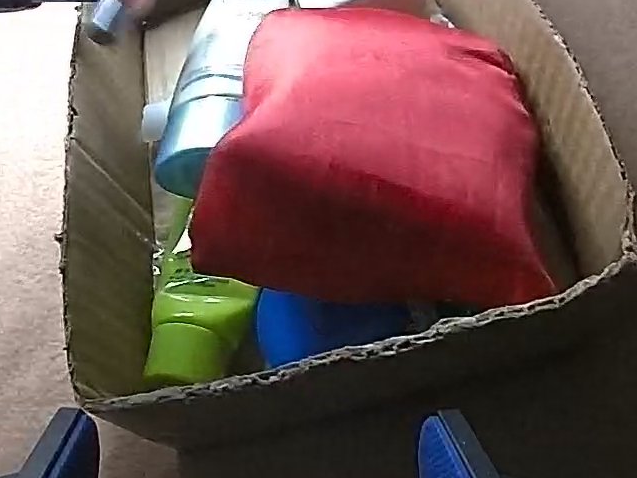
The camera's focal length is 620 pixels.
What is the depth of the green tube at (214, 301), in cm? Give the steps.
True size ≈ 3.5 cm
Edge pixels: (155, 292), (253, 308)
Size in the image = √((253 - 155)² + (308 - 292)²) = 99 px
Distance from the camera = focal length · true size / size in the image = 620 · 3.5 / 99 = 21.9 cm
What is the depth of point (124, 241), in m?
0.235
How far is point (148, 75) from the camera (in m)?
0.313
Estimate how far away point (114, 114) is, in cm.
26.3
